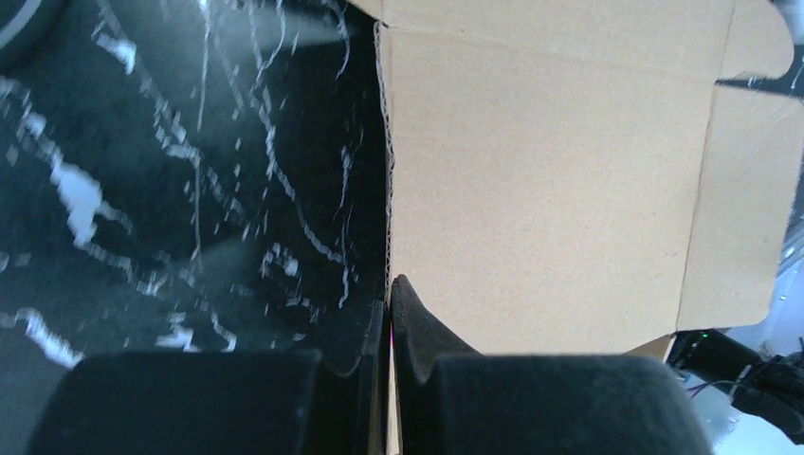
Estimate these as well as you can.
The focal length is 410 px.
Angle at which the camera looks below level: 51 deg
